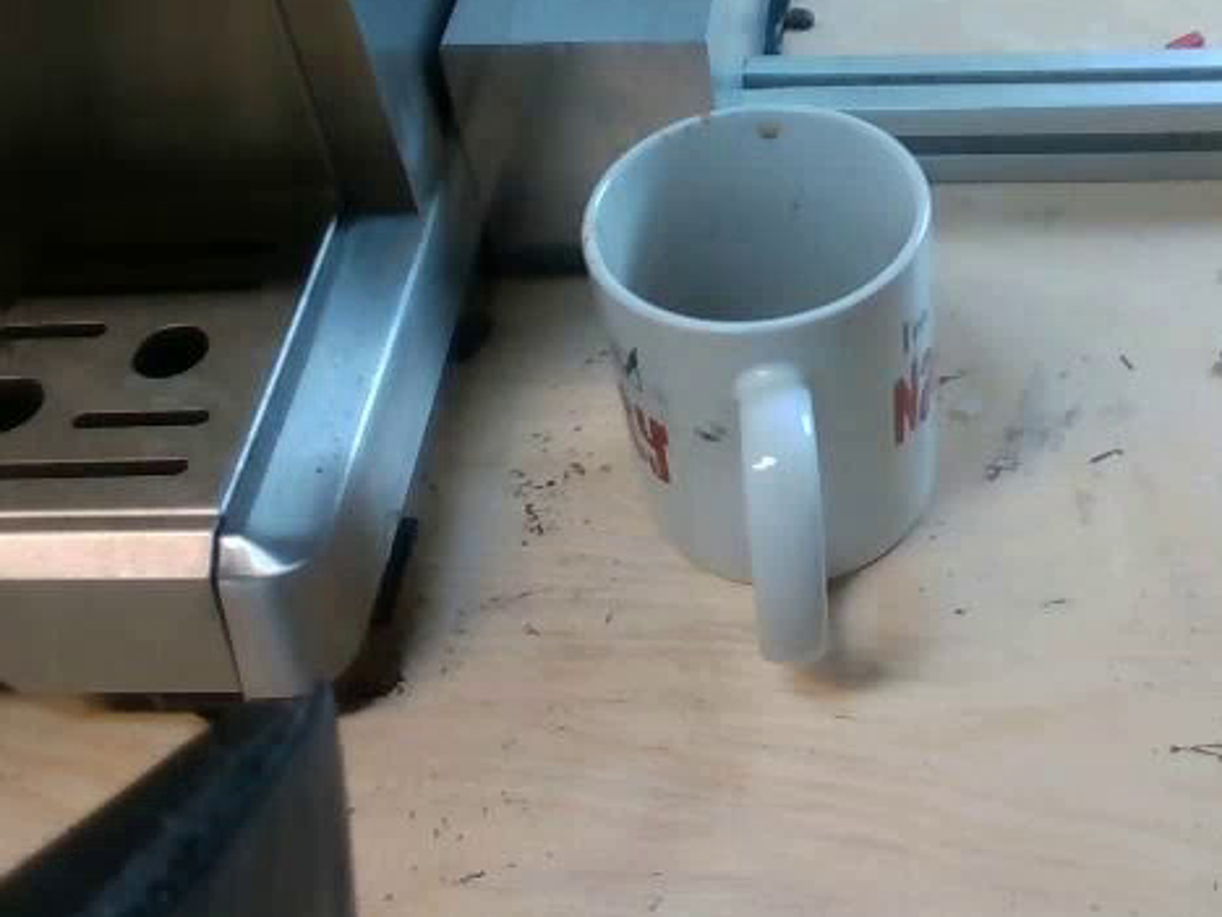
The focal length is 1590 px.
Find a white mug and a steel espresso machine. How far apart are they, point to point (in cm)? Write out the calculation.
White mug: pixel (763, 343), depth ≈ 35.4 cm
Steel espresso machine: pixel (298, 471), depth ≈ 38.6 cm
Difference across the image ≈ 11.7 cm
Depth difference = 38.6 − 35.4 = 3.2 cm
Distance = √(difference across the image² + depth difference²) = √(11.7² + 3.2²) = 12.1 cm
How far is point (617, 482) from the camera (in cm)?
44.9
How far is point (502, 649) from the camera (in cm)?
41.3
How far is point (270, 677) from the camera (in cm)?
38.8
